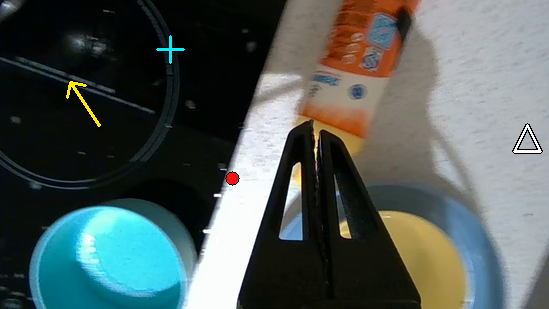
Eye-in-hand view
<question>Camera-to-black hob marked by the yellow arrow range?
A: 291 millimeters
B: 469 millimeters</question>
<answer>A</answer>
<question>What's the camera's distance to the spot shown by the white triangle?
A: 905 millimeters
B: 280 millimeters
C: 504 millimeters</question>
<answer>B</answer>
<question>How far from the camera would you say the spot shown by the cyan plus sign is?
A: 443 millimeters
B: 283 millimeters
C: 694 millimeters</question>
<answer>B</answer>
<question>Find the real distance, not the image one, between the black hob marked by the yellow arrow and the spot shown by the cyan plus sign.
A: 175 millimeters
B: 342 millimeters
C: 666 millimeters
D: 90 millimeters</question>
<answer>D</answer>
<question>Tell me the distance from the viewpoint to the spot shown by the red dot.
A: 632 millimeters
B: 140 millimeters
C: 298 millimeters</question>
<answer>C</answer>
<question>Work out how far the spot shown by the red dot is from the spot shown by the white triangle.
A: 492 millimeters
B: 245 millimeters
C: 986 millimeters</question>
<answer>B</answer>
